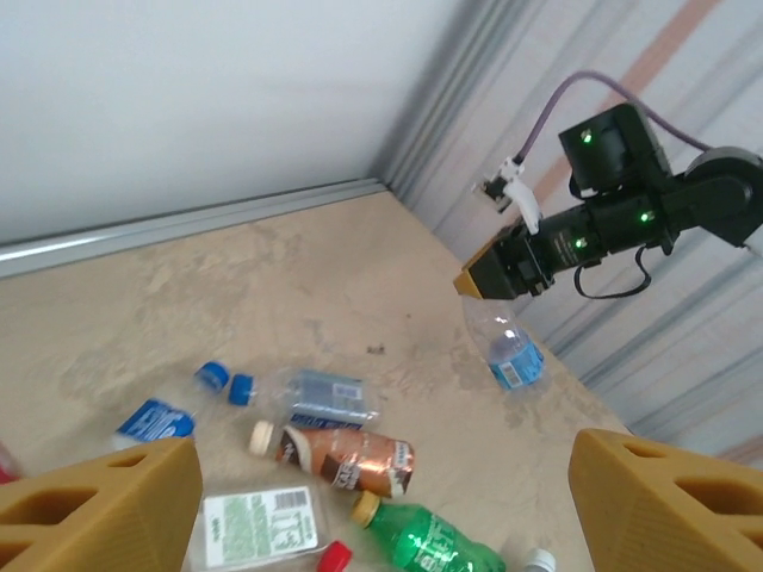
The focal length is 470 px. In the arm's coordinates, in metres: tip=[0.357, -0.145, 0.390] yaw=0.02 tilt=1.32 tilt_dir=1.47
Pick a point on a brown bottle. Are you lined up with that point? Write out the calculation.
Brown bottle: at (348, 455)
Where the gripper would land if it went straight down: below the picture
Error right in the picture ≈ 0.119 m
Error up in the picture ≈ 0.177 m
Picture right, in the arm's axes = (cos(yaw), sin(yaw)) = (cos(0.02), sin(0.02)) = (1.000, 0.020)
Picture up, in the arm's axes = (-sin(yaw), cos(yaw)) = (-0.020, 1.000)
Move = error right × picture right + error up × picture up = 0.119 × (1.000, 0.020) + 0.177 × (-0.020, 1.000) = (0.115, 0.179) m
Target = tip + move = (0.357, -0.145) + (0.115, 0.179) = (0.472, 0.034) m
Distance to move = √(0.115² + 0.179²) = 0.213 m
Lined up (within 0.02 m)? 0.213 ≥ 0.02, so no
